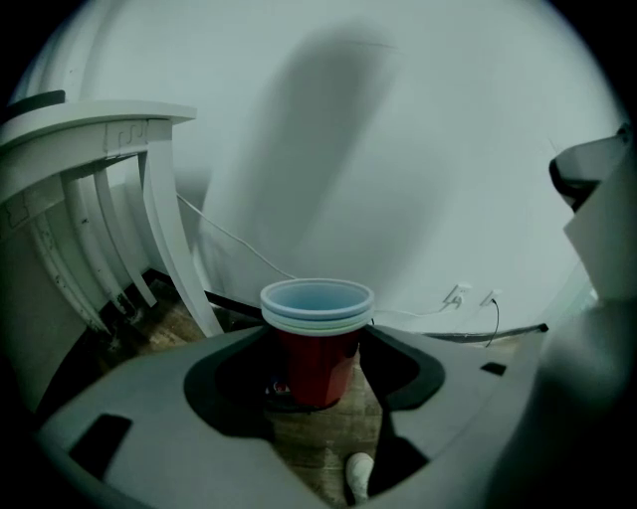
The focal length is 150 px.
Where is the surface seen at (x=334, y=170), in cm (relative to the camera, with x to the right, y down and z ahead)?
(3.6, -18.8, 30.8)

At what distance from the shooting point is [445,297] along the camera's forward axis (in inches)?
18.61

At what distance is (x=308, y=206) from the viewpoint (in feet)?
1.184

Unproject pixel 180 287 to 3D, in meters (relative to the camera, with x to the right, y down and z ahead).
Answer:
(-0.337, 0.081, 0.287)

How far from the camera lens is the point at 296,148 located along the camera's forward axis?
0.952ft

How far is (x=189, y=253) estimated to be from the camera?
285 mm

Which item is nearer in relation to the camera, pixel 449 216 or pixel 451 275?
pixel 449 216

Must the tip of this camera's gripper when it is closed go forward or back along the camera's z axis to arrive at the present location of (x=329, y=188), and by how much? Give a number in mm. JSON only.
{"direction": "forward", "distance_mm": 221}

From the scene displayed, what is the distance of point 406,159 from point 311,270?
0.394 m

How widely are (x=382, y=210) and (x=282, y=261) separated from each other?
0.325 meters

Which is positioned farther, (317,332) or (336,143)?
(336,143)

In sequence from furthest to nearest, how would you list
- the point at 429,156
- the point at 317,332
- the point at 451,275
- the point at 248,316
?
1. the point at 248,316
2. the point at 451,275
3. the point at 429,156
4. the point at 317,332

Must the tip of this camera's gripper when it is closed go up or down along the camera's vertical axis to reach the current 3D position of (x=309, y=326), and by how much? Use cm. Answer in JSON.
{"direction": "up", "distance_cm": 2.2}

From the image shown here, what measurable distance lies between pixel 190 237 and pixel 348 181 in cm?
57.9

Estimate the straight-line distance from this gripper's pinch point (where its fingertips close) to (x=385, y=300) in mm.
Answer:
476

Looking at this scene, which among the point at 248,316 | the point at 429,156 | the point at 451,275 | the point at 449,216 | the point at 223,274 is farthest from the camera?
the point at 248,316

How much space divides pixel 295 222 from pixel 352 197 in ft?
0.522

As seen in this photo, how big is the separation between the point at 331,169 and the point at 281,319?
0.329 meters

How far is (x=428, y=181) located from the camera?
28.4cm

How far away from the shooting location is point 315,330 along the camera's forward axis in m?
0.063

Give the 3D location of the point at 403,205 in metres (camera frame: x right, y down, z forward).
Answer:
(0.205, -0.120, 0.327)

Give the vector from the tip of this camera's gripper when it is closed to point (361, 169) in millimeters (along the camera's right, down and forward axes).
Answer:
(86, -242, 188)

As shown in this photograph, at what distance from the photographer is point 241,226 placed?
412 mm

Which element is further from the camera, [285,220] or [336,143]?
[285,220]

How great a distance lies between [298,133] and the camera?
0.272 metres

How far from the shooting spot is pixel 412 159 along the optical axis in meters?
0.266

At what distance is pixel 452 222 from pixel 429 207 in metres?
0.089
